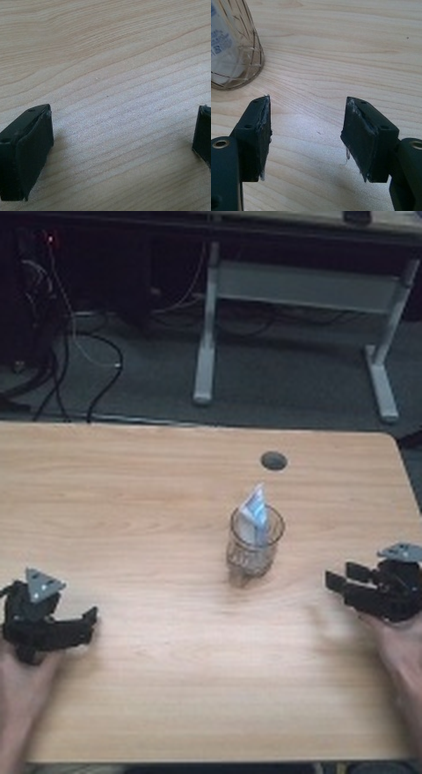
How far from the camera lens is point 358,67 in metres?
0.18

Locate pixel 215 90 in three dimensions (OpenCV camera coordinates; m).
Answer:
(-0.105, -0.016, 0.186)

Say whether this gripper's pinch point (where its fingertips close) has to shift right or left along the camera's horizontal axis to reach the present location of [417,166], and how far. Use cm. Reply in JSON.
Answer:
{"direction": "right", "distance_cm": 3.6}

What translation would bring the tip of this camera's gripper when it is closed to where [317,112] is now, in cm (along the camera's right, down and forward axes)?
(0.6, 0.0, 4.6)

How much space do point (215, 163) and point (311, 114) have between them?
10.7cm

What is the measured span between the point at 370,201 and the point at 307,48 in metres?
0.15

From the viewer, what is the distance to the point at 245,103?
0.566 ft

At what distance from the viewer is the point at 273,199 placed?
0.12m

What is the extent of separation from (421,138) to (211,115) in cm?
17.2

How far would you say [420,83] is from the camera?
6.56 inches

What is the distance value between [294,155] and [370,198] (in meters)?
0.06

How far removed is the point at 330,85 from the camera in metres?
0.17

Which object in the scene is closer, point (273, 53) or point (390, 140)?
point (390, 140)

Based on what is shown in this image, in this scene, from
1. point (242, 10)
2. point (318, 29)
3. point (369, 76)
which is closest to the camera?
point (242, 10)

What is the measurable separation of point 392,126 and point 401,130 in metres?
0.07

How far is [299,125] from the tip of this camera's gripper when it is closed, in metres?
0.04

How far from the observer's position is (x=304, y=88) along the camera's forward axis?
6.91 inches

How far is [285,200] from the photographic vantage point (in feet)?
0.40

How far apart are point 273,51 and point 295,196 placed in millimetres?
153

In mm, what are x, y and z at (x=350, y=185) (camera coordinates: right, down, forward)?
(21, 51, 126)

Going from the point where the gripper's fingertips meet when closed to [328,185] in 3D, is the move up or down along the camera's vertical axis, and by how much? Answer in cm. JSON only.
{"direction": "down", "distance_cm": 4.6}

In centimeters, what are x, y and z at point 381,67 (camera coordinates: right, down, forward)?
(5.7, -3.4, 18.0)

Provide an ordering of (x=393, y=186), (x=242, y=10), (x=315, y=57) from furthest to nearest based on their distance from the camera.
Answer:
(x=315, y=57), (x=242, y=10), (x=393, y=186)

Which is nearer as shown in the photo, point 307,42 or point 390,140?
point 390,140

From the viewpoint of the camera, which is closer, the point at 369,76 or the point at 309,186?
the point at 309,186

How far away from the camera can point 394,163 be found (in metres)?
0.08

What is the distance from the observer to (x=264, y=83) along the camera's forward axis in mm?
184
